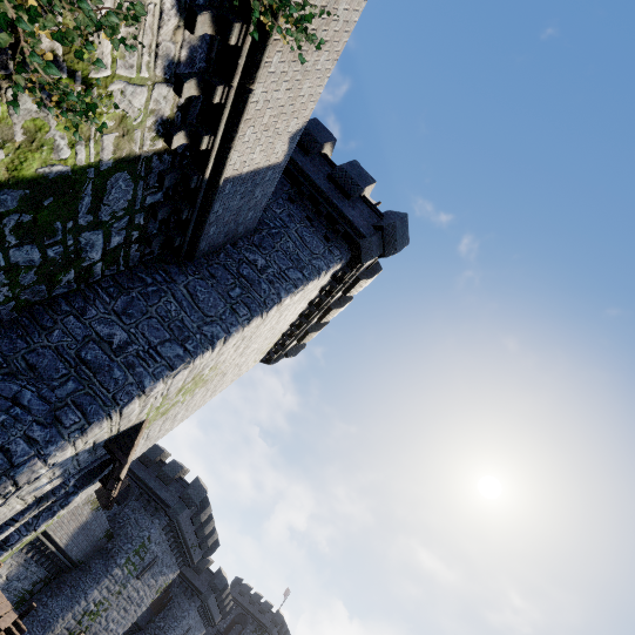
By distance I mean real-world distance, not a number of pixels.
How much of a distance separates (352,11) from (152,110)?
172 inches

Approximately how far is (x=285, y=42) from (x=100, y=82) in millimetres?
3162

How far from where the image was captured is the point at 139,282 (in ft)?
31.9

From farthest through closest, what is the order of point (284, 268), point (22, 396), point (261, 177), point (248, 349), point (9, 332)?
point (248, 349) → point (284, 268) → point (261, 177) → point (9, 332) → point (22, 396)

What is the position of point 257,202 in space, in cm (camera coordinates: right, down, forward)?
(-177, -332, 1106)

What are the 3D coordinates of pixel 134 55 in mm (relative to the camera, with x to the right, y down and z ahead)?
(-2665, -3772, 5556)

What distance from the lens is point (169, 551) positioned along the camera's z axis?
1191 inches

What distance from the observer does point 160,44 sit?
5716 millimetres

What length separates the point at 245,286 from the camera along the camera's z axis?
11.3 metres

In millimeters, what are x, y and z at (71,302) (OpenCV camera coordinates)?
(-5788, -342, 8653)

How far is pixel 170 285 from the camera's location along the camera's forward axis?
10131mm

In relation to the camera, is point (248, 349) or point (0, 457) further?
point (248, 349)

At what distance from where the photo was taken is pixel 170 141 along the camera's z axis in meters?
7.12

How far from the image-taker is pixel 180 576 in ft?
135

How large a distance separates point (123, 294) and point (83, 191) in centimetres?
318

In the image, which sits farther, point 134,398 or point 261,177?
point 261,177

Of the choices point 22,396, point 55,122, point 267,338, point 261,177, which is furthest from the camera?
point 267,338

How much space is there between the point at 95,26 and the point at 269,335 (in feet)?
38.7

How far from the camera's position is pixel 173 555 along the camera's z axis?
31.0 meters

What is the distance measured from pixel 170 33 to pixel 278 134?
3.56m

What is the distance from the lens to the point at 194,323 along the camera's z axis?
989 centimetres

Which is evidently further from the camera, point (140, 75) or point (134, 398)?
point (134, 398)

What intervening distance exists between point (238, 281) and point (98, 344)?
4267 mm
